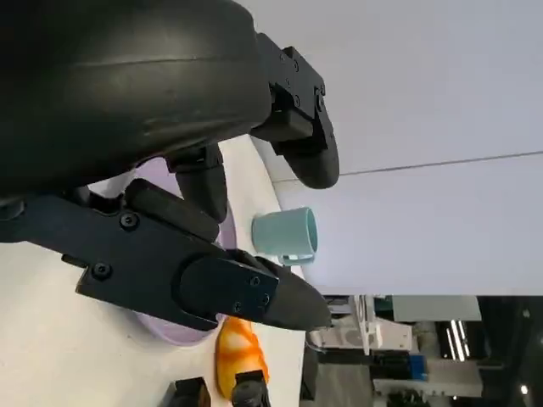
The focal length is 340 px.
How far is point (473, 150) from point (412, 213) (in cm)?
16.7

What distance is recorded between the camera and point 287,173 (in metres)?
0.684

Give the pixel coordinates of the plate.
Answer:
(170, 329)

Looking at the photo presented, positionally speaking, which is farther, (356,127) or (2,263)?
(356,127)

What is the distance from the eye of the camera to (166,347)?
0.317m

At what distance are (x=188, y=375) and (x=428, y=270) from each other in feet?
1.993

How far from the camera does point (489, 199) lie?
60.4cm

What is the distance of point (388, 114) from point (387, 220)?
0.236 metres

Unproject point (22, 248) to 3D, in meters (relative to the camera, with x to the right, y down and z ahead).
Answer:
(-0.154, 0.026, 0.201)

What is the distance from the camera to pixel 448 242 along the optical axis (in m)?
0.693

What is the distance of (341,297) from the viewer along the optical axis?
1.668 m

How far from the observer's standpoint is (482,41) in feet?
1.489

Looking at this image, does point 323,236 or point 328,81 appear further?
point 323,236

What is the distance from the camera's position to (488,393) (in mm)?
3575

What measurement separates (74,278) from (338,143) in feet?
1.581

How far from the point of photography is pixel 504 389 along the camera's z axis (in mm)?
3519

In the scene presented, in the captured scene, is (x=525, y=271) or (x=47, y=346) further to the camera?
(x=525, y=271)

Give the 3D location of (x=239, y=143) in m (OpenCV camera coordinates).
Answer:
(-0.062, -0.105, 0.574)
